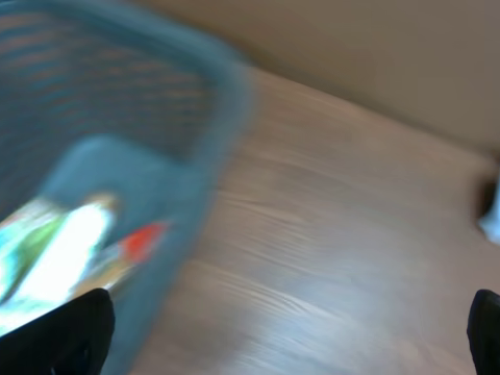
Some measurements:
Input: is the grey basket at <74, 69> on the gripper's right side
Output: Nope.
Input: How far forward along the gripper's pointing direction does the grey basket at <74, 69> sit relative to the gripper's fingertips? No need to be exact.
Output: The grey basket at <74, 69>: 35 centimeters.
